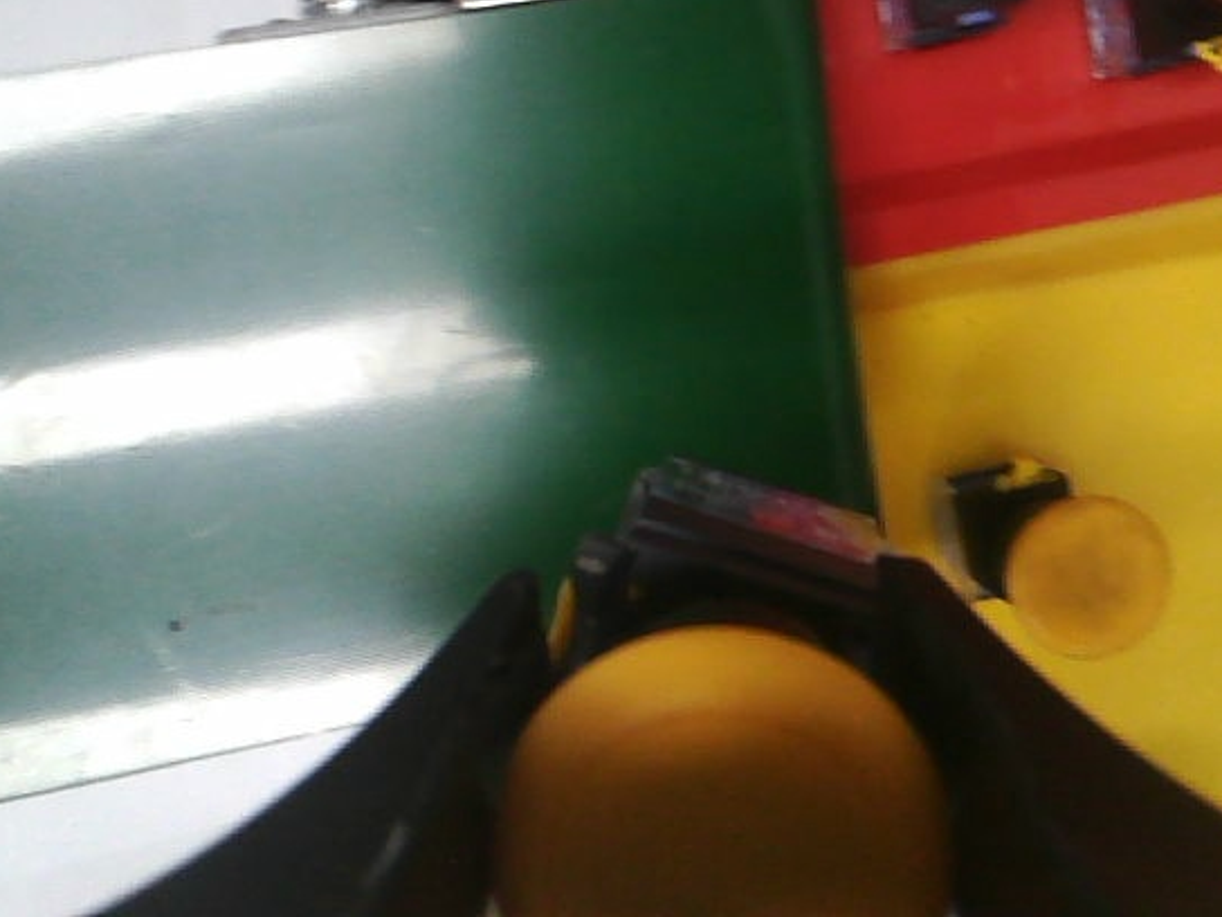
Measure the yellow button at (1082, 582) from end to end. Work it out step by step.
Real span ≈ 3.7 cm
Edge pixels: (1032, 633), (1147, 518)
Span in the image = √((1147 - 1032)² + (633 - 518)²) = 163 px
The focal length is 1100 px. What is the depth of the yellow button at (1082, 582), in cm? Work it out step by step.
Depth = focal length · real span / span in the image = 1100 · 3.7 / 163 = 25.0 cm
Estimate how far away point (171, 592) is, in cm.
23.5
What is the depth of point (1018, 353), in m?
0.326
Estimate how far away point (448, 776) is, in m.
0.077
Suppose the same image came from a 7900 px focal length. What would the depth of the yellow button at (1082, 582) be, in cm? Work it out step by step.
Depth = focal length · real span / span in the image = 7900 · 3.7 / 163 = 179.3 cm
